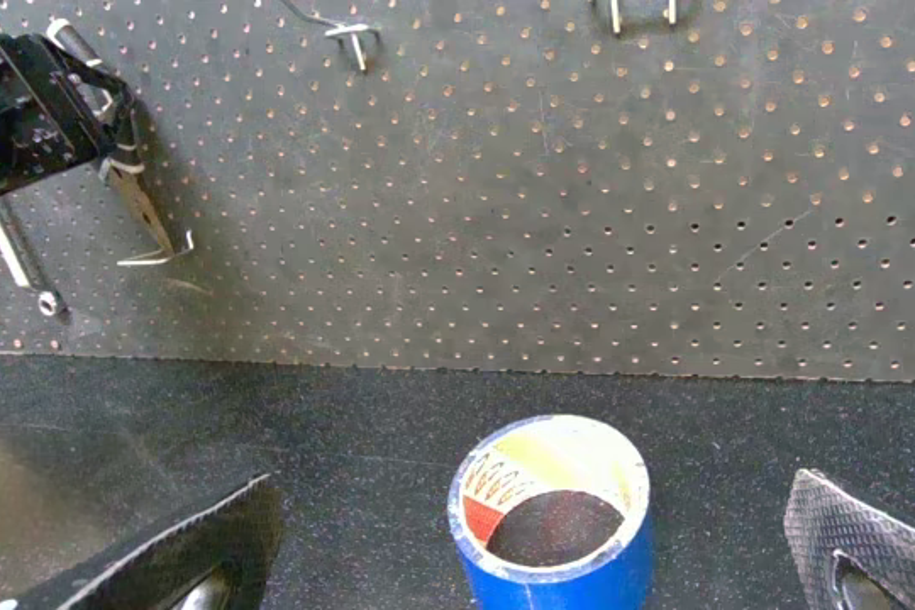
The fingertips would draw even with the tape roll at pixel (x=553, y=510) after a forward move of 5.1 inches.
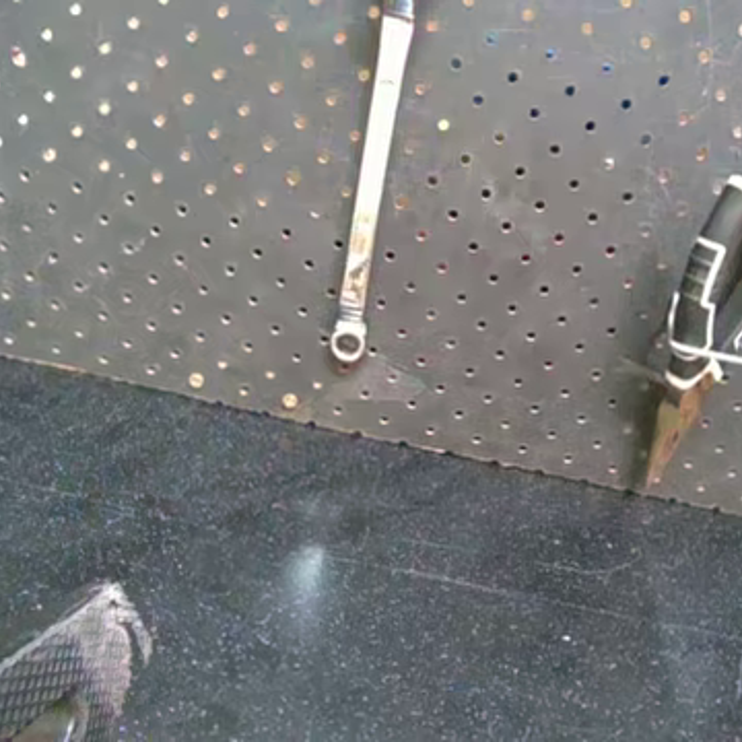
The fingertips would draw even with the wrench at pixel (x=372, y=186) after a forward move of 9.5 inches.
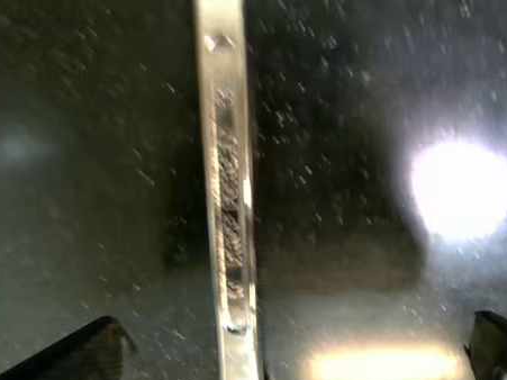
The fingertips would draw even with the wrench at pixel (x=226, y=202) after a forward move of 1.1 inches.
